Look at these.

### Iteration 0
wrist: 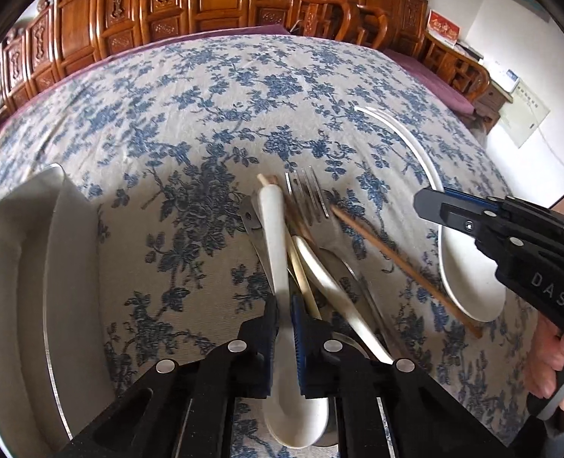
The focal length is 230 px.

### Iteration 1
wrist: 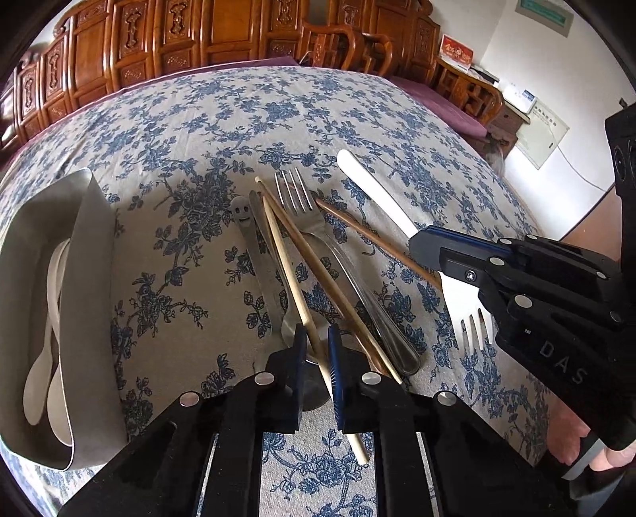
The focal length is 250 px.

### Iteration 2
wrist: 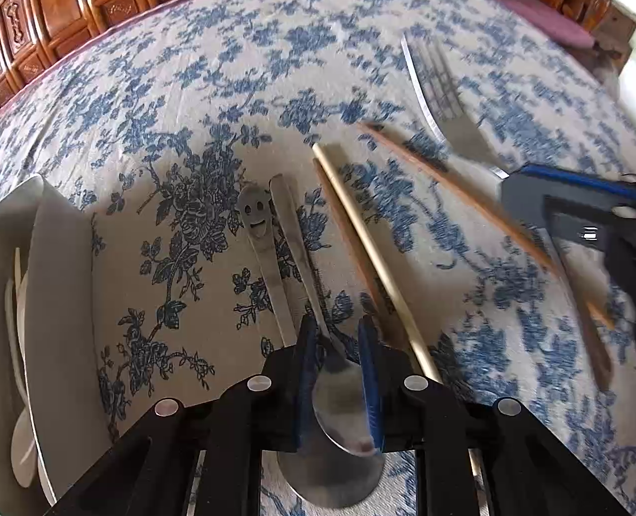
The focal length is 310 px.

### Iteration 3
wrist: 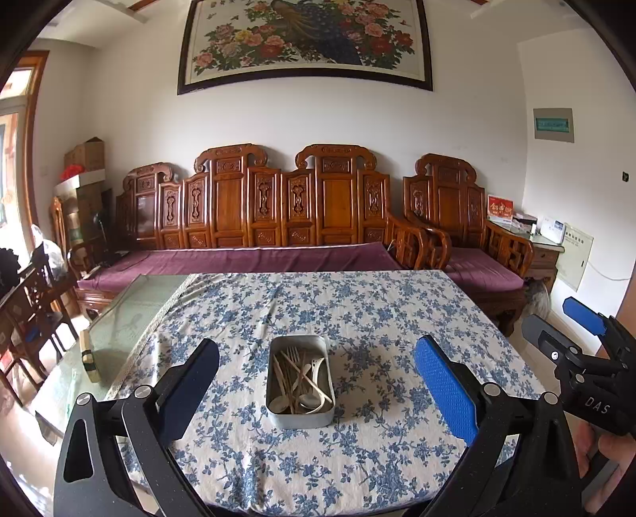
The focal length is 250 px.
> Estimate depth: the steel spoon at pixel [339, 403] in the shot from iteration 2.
11.0 cm
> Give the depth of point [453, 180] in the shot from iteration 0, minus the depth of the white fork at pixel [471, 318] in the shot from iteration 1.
11.2 cm
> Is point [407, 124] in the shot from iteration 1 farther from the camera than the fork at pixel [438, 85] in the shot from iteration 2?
Yes
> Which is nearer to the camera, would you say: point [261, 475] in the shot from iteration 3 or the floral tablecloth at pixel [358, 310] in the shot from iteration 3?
Point [261, 475] in the shot from iteration 3
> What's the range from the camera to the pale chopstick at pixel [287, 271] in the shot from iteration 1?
15.0 cm
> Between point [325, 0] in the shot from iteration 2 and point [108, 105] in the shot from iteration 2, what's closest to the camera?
Point [108, 105] in the shot from iteration 2
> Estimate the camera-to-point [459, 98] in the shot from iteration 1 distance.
89.3 cm
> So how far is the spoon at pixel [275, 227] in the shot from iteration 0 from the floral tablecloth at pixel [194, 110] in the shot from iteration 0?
16.7 cm
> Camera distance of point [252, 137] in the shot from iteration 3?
140.2 cm
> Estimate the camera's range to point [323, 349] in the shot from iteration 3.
53.9 cm
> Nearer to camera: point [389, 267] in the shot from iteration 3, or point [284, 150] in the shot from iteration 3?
Point [389, 267] in the shot from iteration 3
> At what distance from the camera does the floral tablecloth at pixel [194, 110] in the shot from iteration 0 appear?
21.0 cm
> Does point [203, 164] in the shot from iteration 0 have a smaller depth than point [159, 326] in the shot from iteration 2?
No
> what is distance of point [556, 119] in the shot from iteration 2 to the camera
18.3 cm
